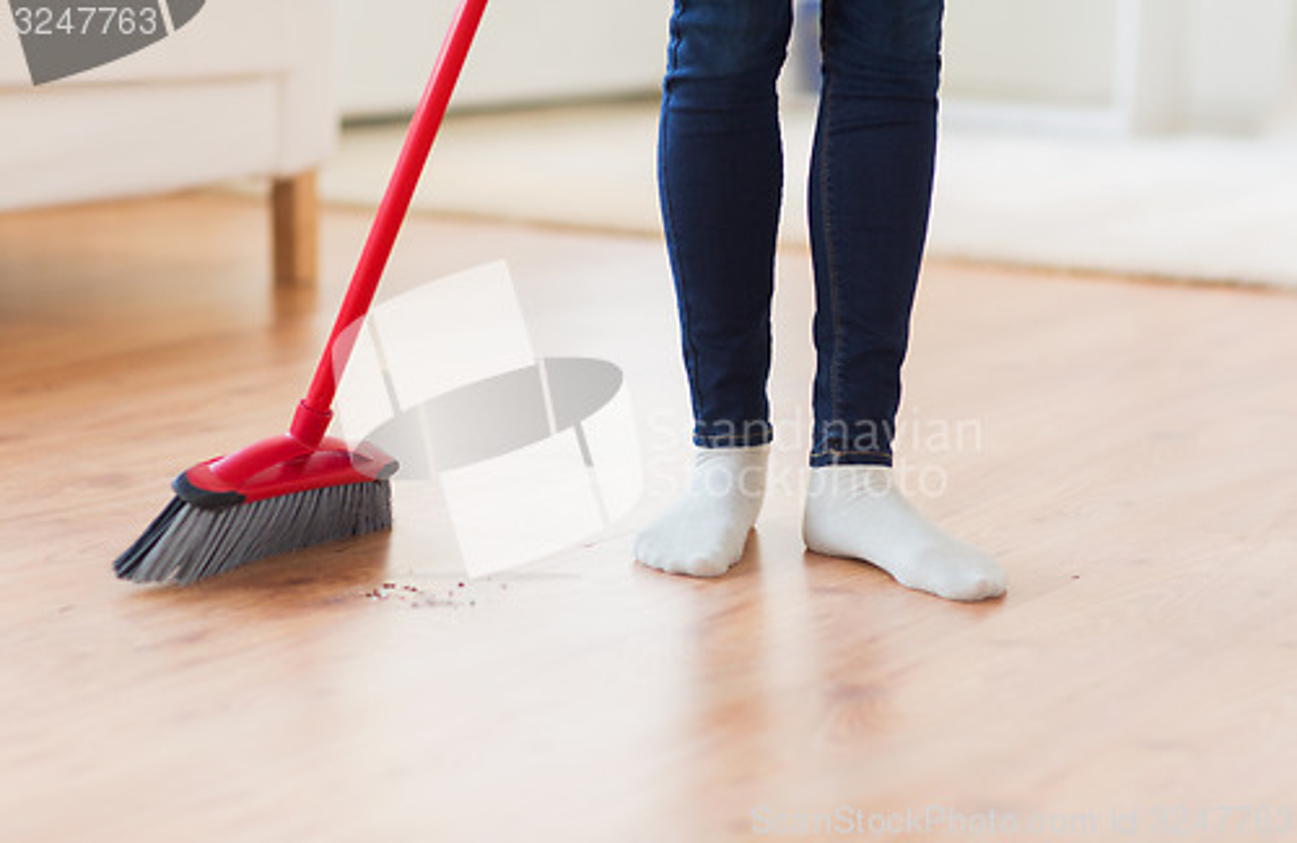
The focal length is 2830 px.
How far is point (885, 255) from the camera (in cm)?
275.1
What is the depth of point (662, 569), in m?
2.82
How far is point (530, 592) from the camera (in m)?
2.76
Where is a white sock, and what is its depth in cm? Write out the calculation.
Pixel: (893, 535)
Opposite edges: (808, 488), (1002, 592)
Apparent size = sqrt((1002 - 808)^2 + (592 - 488)^2) = 220 px
Physical size: about 21.8 cm
Distance = focal length * physical size / apparent size = 2830 * 21.8 / 220 = 280.4 cm
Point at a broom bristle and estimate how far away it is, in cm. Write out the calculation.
Pixel: (250, 530)
Opposite edges: (112, 566), (390, 499)
Apparent size = sqrt((390 - 112)^2 + (566 - 499)^2) = 286 px
Physical size: about 28.1 cm
Distance = focal length * physical size / apparent size = 2830 * 28.1 / 286 = 278.1 cm
